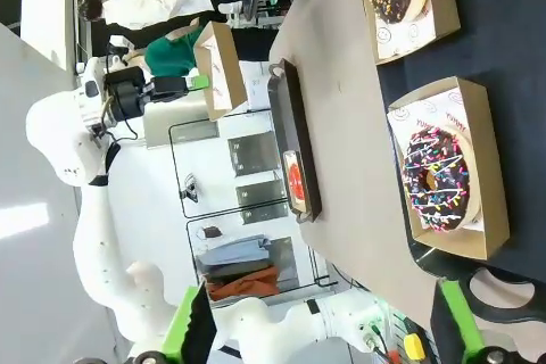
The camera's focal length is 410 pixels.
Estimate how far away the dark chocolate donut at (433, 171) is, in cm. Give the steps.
Physical size ≈ 9.0 cm
Edges: (436, 127), (436, 229)
Size in the image = 229 - 127 = 102 px
Depth = focal length * physical size / size in the image = 410 * 9.0 / 102 = 36.2 cm
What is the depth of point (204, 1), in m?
2.288
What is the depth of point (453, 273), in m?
0.382
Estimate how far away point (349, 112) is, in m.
0.638
